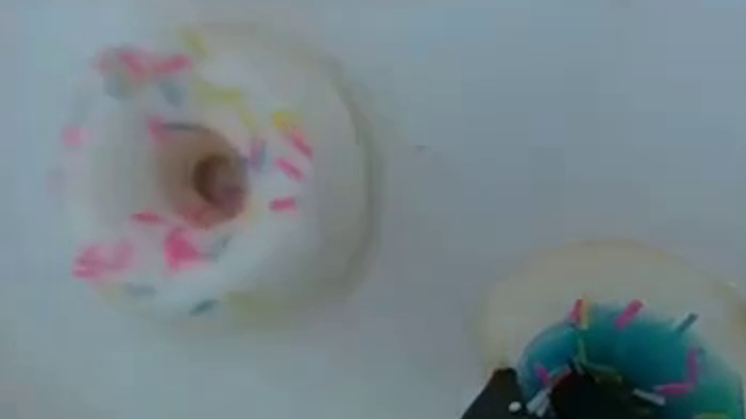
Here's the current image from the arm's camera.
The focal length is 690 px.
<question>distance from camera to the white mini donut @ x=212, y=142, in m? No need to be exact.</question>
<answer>0.11 meters, roughly.</answer>
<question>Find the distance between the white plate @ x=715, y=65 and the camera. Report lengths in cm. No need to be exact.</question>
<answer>About 11 centimeters.</answer>
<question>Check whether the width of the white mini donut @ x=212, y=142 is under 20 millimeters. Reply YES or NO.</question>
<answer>NO</answer>
